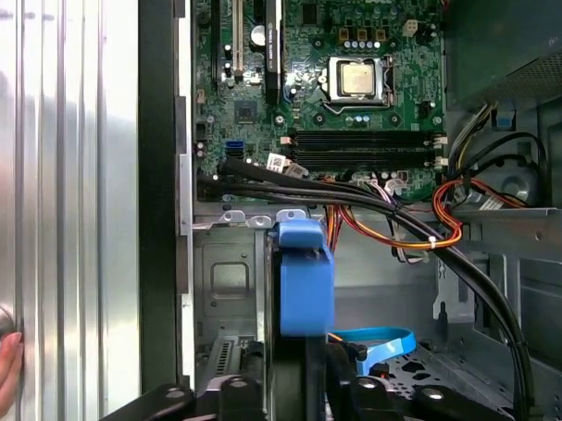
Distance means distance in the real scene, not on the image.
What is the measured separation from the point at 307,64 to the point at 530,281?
0.263 meters

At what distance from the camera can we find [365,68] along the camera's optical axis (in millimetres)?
357

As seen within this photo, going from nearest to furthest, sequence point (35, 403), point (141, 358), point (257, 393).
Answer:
point (257, 393), point (141, 358), point (35, 403)

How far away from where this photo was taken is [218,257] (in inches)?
14.21

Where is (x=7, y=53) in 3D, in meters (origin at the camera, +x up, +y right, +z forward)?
(0.155, -0.269, 0.354)

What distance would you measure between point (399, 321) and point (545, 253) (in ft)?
0.552

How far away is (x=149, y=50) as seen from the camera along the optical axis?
192 mm

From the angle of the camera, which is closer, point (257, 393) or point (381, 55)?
point (257, 393)

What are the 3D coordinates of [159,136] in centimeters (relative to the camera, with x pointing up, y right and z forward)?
(3.9, -6.4, 19.1)

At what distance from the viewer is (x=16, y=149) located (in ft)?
1.155

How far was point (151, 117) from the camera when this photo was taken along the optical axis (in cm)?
19.1

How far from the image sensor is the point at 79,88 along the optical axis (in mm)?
358

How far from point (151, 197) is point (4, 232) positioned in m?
0.259

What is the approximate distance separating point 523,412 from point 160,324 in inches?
8.76

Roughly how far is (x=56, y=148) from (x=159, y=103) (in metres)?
0.228

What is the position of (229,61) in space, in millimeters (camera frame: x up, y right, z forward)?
(143, -50, 349)

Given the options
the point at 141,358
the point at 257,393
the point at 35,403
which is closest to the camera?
the point at 257,393

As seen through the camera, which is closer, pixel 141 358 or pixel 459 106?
pixel 141 358

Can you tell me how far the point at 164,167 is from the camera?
0.627ft

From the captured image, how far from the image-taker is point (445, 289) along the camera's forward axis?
1.044 feet

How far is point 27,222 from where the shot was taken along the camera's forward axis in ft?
1.153

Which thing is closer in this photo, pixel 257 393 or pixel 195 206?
pixel 257 393

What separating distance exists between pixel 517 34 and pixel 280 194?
213 millimetres
